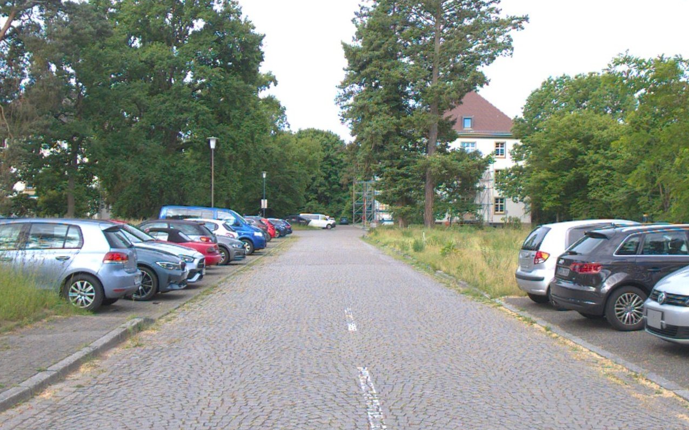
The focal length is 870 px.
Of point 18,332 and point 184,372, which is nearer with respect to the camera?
point 184,372

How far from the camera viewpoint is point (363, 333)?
11.9 meters

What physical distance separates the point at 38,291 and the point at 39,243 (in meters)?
0.82

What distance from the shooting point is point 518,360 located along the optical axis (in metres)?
9.84

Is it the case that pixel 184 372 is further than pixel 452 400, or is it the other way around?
pixel 184 372

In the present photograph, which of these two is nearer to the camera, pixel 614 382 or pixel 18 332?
pixel 614 382

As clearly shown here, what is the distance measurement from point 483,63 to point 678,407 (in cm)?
7002

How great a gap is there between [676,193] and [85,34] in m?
49.8

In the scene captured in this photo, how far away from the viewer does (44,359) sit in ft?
30.6

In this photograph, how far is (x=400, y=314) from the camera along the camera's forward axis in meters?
14.5

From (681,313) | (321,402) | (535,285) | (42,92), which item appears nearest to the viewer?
(321,402)

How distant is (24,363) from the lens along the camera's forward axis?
9.03 metres

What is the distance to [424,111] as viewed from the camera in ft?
252

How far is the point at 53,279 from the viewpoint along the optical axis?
13754mm

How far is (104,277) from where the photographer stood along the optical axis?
14102mm

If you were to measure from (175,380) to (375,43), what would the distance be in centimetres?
7012

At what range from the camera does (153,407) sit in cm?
741

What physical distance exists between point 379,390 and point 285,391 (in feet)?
2.79

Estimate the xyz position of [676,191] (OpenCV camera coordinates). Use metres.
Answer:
(7.39, -0.50, 19.47)

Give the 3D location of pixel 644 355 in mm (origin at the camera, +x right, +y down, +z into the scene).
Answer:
(3611, 1607, 10496)

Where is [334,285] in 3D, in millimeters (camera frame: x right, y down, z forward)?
(-234, 1575, 20466)

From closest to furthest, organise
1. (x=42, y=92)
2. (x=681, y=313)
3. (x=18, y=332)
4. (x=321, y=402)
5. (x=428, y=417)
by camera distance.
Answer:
(x=428, y=417) < (x=321, y=402) < (x=681, y=313) < (x=18, y=332) < (x=42, y=92)

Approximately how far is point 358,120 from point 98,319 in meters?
65.7
